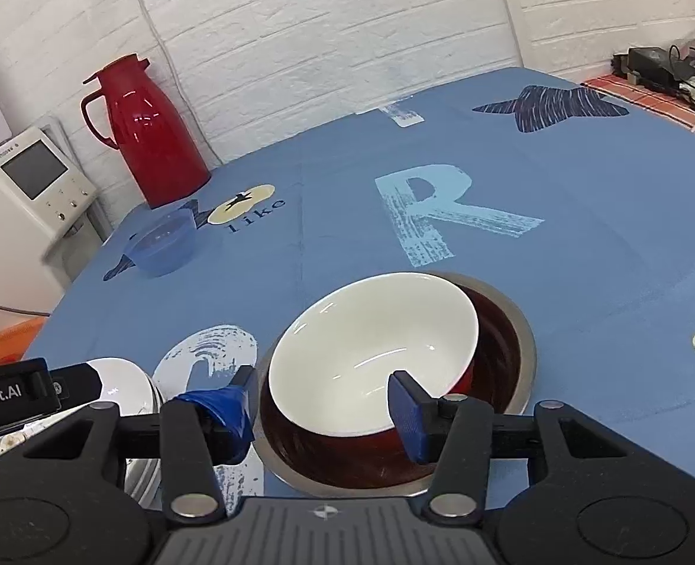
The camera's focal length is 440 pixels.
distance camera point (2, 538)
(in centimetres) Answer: Roughly 3.6 centimetres.
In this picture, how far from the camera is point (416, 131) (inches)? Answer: Roughly 24.2 inches from the viewpoint.
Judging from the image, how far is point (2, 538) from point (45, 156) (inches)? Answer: Looks like 37.5 inches.
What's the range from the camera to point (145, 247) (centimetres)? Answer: About 53.4 centimetres.
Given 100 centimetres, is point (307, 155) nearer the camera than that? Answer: Yes
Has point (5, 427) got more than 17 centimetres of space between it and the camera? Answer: No
